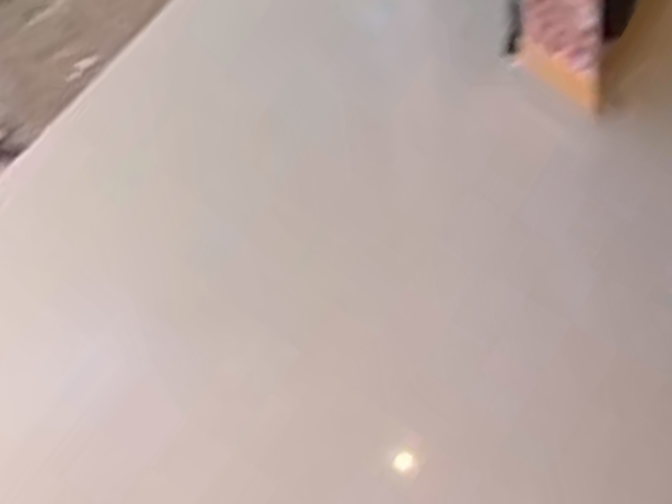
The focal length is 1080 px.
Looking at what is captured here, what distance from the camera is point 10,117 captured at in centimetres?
234.7

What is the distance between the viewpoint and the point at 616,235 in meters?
0.844

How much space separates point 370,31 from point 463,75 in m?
0.101

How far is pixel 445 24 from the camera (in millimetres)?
943

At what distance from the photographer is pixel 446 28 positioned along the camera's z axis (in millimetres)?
942

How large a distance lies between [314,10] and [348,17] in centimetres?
3.2

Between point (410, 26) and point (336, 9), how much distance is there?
0.235 feet

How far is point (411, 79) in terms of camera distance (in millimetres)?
957

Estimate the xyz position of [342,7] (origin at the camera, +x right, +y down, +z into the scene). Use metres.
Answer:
(0.008, -0.222, 0.983)

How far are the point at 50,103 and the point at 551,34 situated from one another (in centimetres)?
176.5

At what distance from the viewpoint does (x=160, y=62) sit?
972 millimetres

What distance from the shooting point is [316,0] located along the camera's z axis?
0.989 meters

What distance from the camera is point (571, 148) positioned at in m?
0.816

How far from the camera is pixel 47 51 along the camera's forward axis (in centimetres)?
253.1

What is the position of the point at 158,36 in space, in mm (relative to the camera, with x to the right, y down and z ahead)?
(-151, -189, 966)

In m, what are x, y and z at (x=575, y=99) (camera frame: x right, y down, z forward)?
(0.180, -0.114, 0.793)
